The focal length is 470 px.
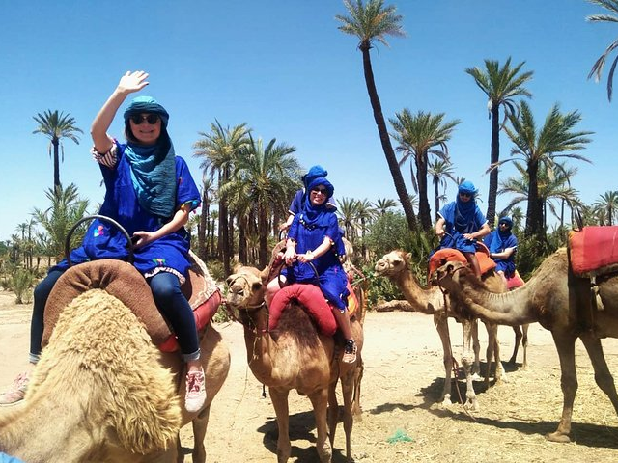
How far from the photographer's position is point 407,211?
22.9 meters

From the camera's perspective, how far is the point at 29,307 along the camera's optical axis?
74.1ft

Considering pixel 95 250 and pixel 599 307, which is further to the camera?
pixel 599 307

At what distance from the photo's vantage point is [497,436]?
18.8ft

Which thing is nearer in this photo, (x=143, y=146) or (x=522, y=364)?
(x=143, y=146)

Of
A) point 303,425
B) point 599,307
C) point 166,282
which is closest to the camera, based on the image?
point 166,282

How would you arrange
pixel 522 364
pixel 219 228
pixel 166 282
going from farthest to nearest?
pixel 219 228 > pixel 522 364 > pixel 166 282

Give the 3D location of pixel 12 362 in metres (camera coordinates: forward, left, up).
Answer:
(9.51, 6.09, -2.68)

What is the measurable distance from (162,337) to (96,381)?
0.51m

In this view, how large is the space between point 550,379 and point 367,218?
48.7 m

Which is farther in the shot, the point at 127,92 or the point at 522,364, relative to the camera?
the point at 522,364

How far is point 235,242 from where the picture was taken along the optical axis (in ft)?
144

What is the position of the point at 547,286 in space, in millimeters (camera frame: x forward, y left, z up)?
(5691, -2835, -660)

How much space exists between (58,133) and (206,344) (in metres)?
46.3

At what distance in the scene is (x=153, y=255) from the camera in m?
3.06

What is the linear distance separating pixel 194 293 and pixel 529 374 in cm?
718

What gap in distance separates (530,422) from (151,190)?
568 cm

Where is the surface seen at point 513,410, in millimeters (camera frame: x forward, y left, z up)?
(6747, -2877, -2528)

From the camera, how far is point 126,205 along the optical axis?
3.17 m

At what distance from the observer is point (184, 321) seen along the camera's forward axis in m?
2.95

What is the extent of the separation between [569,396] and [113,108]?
5736mm

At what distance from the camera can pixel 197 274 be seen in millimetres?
3529

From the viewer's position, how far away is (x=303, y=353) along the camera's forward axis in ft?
13.7
